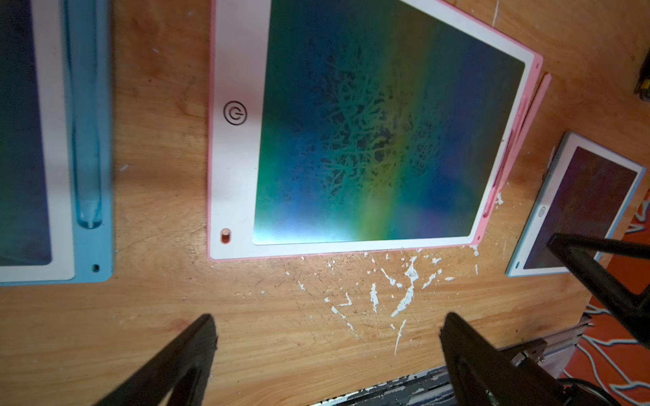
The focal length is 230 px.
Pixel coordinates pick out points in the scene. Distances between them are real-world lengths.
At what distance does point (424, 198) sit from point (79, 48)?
0.794 ft

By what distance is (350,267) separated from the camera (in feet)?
0.691

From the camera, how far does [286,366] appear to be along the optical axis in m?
0.215

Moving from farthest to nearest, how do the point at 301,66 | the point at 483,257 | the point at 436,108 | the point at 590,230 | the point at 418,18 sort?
the point at 590,230, the point at 483,257, the point at 436,108, the point at 418,18, the point at 301,66

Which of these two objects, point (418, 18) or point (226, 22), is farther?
point (418, 18)

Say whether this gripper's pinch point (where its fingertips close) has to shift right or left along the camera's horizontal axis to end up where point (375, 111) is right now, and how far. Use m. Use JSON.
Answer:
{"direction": "right", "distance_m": 0.036}

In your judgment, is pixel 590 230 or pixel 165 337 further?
pixel 590 230

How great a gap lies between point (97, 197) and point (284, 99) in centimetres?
11.4

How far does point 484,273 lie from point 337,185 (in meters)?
0.256

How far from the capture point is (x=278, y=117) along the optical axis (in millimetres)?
145

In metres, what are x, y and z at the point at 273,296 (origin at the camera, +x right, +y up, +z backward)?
(-0.044, -0.076, -0.188)

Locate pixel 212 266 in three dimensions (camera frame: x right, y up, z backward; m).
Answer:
(-0.081, -0.045, -0.161)

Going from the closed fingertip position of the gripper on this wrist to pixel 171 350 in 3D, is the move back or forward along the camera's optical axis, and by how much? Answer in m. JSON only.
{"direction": "back", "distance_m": 0.020}

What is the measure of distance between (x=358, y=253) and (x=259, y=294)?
0.090 m

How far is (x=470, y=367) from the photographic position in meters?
0.076

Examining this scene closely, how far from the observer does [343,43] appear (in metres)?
0.147

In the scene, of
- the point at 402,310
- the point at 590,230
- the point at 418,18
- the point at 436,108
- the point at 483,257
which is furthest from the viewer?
the point at 590,230

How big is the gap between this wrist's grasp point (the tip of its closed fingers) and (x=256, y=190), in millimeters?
93

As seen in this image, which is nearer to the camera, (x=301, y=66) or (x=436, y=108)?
(x=301, y=66)

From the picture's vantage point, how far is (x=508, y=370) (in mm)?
64

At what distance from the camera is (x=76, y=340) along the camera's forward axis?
0.142 m

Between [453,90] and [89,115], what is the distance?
0.791ft

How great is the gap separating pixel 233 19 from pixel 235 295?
16.9cm

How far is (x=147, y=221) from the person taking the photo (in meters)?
0.137

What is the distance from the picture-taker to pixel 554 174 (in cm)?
28.9

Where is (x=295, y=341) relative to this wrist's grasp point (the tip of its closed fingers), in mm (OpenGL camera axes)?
(-29, -74, -115)

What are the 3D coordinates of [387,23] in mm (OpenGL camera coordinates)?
(41, 111, -154)
